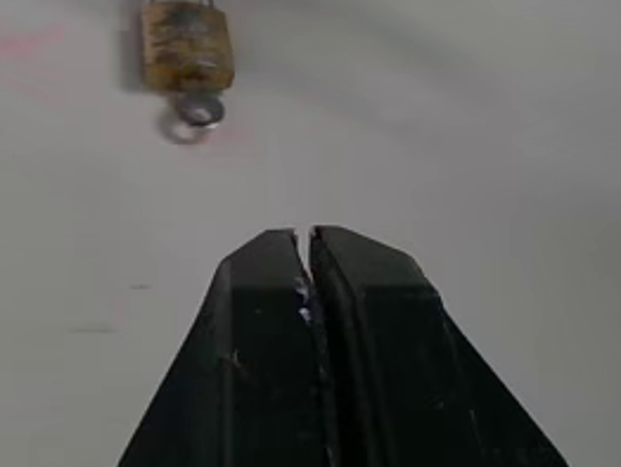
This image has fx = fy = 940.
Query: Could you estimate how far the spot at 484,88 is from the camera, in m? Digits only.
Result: 0.272
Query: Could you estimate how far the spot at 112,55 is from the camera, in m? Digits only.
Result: 0.237
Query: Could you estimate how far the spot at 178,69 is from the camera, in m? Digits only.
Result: 0.228
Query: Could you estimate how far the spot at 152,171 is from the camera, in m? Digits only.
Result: 0.218
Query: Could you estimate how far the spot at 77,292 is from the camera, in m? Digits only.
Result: 0.192
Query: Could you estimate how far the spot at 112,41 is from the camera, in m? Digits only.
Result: 0.240
